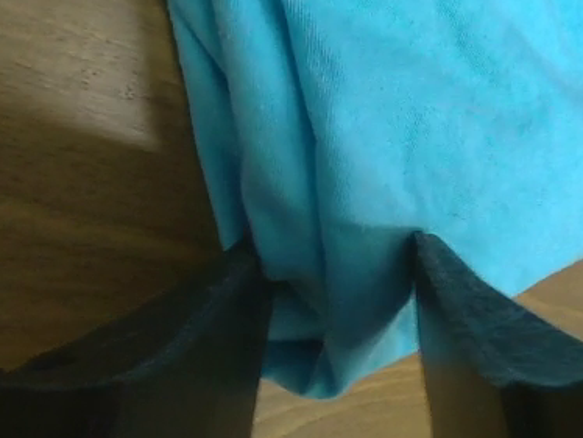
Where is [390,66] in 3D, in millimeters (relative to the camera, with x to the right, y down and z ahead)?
(21, -32, 124)

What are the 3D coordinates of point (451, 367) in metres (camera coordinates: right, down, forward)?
(0.022, 0.020, 0.083)

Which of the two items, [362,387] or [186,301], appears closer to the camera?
[186,301]

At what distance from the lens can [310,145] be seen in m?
0.124

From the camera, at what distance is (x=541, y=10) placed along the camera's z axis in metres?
0.147

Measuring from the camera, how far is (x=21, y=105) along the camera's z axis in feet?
0.381

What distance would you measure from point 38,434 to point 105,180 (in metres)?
0.083

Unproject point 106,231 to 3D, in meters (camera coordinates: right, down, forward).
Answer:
(-0.038, 0.002, 0.134)

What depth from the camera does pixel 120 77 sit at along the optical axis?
0.409 feet

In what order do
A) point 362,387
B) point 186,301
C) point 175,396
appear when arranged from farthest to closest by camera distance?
point 362,387, point 186,301, point 175,396

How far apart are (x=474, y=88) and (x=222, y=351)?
8.3cm

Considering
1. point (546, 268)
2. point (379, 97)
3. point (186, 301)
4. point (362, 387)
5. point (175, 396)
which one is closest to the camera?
point (175, 396)

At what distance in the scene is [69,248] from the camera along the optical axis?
0.427ft

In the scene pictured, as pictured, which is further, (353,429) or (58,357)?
(353,429)

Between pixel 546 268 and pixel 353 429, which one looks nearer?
pixel 546 268

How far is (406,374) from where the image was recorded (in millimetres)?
214

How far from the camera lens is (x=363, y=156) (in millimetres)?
125

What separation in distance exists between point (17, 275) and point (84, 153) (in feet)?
0.088

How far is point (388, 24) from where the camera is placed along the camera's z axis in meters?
0.122

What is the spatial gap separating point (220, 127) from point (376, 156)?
0.114ft

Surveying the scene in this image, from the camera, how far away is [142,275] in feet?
0.466

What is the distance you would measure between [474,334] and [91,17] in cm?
9.0

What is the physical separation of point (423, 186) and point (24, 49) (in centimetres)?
8.4
